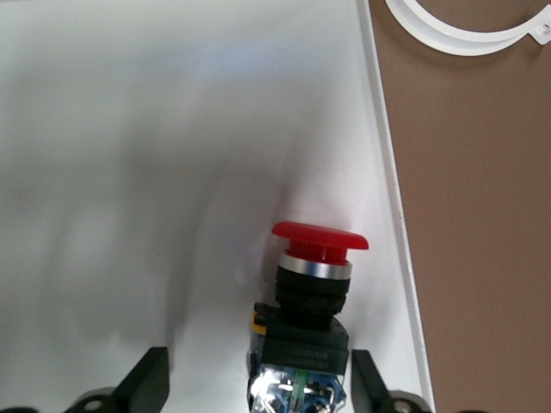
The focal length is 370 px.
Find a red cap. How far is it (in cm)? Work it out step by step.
Location: (319, 244)
Edge pixels: (315, 261), (322, 227)
Size in the image = √((322 − 315)² + (261 − 227)²) = 35 px
Physical size ≈ 1.3 cm
Depth = focal length × physical size ÷ size in the image = 370 × 1.3 ÷ 35 = 13.7 cm
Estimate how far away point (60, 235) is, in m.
0.156
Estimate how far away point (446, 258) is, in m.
0.313
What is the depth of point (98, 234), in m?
0.157
